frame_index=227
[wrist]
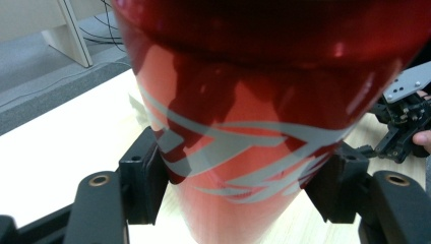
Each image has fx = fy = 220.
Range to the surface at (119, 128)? About 39.0 cm.
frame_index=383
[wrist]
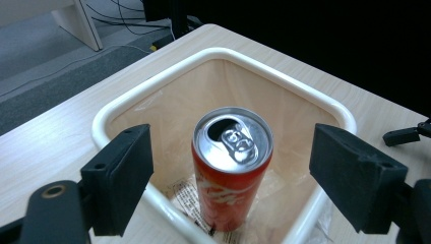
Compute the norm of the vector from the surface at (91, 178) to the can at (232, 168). About 8.6 cm.
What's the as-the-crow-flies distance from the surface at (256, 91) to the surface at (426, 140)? About 32.0 cm.
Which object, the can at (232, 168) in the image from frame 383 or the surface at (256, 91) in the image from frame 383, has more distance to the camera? The surface at (256, 91) in the image from frame 383.
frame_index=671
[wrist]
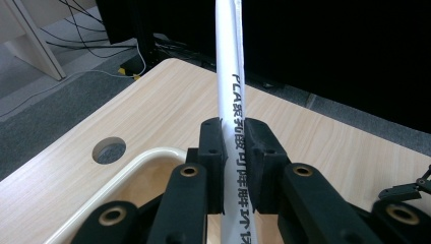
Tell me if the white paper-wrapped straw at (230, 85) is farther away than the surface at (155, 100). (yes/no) No.
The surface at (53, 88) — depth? About 140.0 cm.
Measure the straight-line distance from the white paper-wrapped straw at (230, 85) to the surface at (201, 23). About 119.8 cm.
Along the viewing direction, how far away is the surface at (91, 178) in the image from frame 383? About 6.3 cm.
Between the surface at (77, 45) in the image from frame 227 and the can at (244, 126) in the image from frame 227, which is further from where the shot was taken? The surface at (77, 45) in the image from frame 227.
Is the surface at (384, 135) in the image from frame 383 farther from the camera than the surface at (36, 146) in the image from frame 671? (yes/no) No.
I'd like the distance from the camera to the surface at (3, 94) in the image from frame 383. About 128.0 cm.
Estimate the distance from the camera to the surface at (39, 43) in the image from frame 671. About 128.2 cm.
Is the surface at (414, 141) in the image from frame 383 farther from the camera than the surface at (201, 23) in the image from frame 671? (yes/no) No.
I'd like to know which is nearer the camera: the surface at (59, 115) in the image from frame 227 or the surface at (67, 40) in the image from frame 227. The surface at (59, 115) in the image from frame 227.
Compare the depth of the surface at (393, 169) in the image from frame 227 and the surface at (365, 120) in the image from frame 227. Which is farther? The surface at (365, 120) in the image from frame 227.
